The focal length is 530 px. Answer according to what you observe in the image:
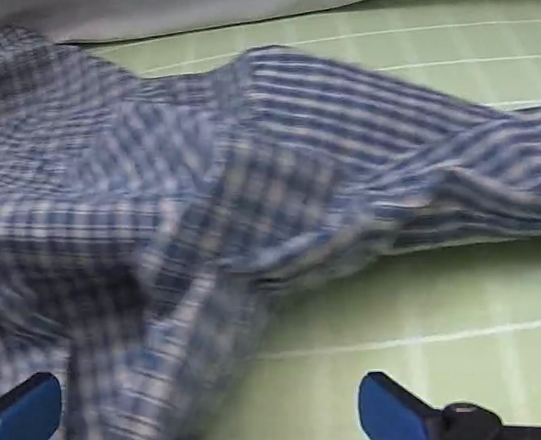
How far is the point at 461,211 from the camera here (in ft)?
0.64

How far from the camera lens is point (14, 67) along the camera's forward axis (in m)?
0.32

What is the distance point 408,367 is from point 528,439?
11.0cm

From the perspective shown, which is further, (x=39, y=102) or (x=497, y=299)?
(x=39, y=102)

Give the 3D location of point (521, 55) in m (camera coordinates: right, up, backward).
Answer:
(0.161, 0.105, -0.300)

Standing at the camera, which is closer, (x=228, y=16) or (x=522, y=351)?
(x=522, y=351)

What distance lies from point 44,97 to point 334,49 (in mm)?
190

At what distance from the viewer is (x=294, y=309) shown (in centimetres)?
20.9

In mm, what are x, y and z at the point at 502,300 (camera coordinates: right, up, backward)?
(94, -31, -198)

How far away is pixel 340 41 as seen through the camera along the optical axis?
0.34 m

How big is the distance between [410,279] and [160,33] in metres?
0.28

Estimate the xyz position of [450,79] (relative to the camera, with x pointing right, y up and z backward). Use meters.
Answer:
(0.107, 0.083, -0.293)

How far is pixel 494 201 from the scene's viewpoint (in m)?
0.19

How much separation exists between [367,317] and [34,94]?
9.90 inches

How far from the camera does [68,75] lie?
0.32 metres

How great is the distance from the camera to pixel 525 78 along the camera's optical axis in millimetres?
285

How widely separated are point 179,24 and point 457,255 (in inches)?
11.01

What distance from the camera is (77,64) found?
326mm

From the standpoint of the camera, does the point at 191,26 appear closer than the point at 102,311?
No

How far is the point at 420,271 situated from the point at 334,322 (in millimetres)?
43

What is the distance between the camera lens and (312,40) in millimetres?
346
